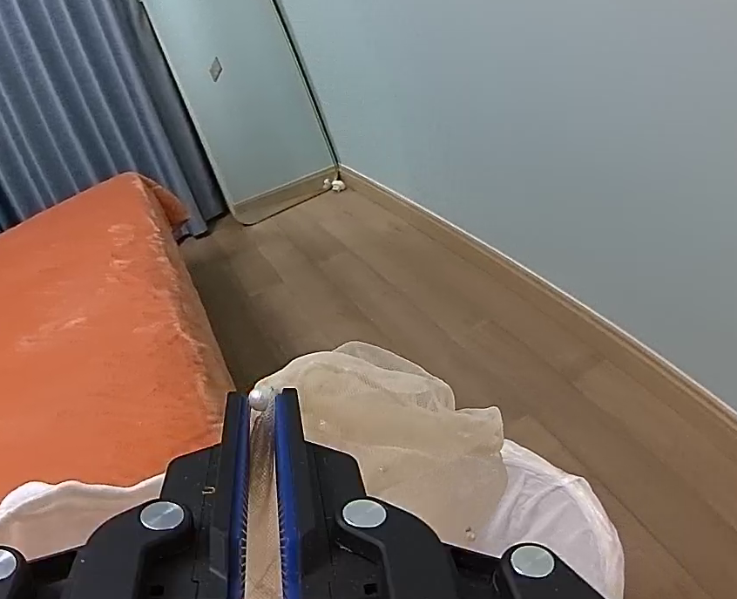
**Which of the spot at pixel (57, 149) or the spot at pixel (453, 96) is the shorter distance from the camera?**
The spot at pixel (453, 96) is nearer.

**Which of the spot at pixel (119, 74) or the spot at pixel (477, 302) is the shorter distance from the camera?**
The spot at pixel (477, 302) is nearer.

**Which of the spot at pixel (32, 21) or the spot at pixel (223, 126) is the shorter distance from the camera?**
The spot at pixel (32, 21) is nearer.

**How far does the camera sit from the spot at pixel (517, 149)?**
I'd estimate 1.17 metres.

